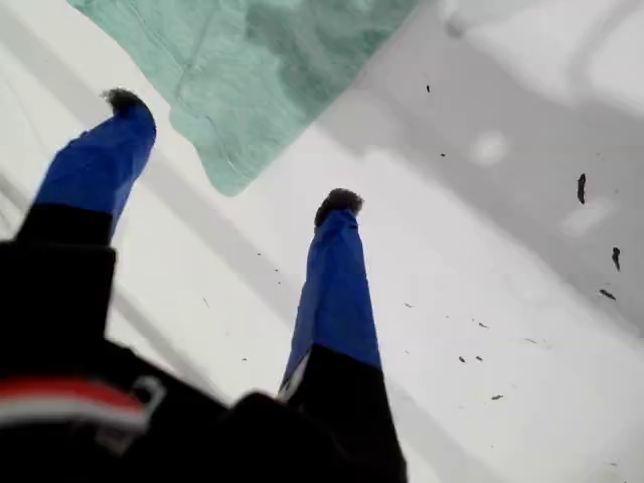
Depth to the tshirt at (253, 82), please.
~21.9 cm
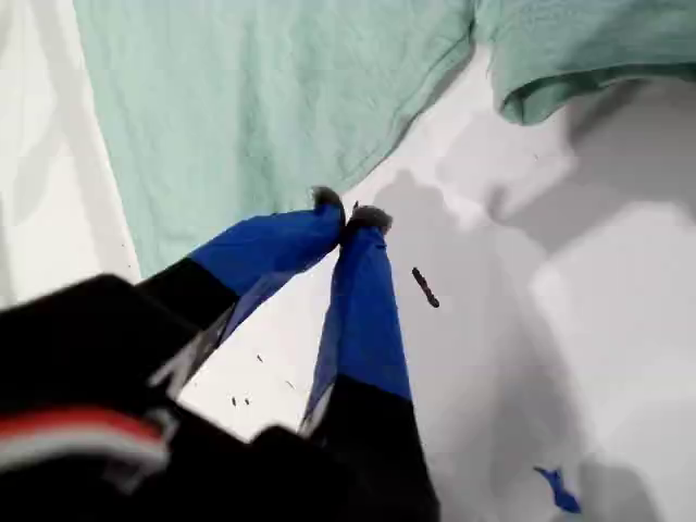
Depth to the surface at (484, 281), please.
~17.3 cm
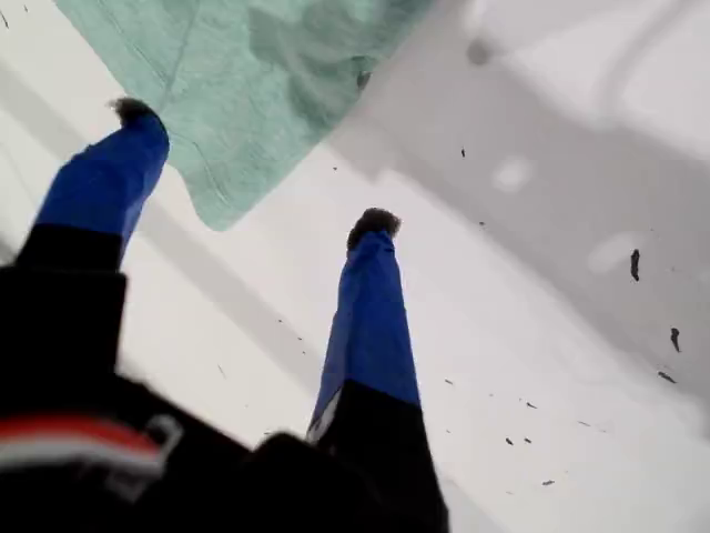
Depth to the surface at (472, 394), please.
~24.7 cm
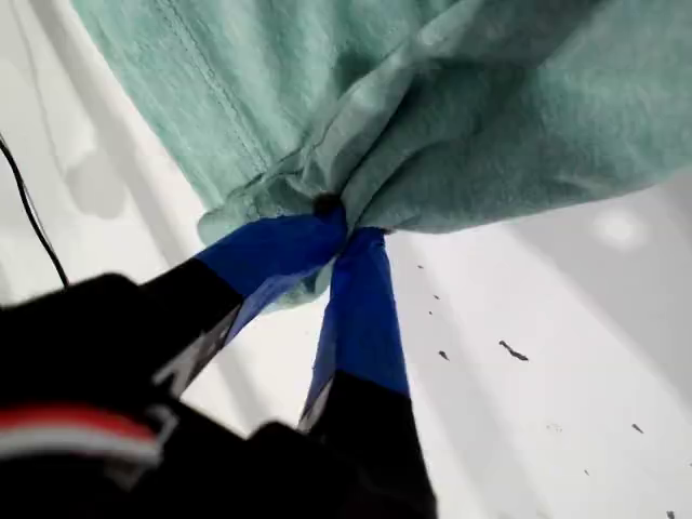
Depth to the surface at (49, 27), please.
~25.0 cm
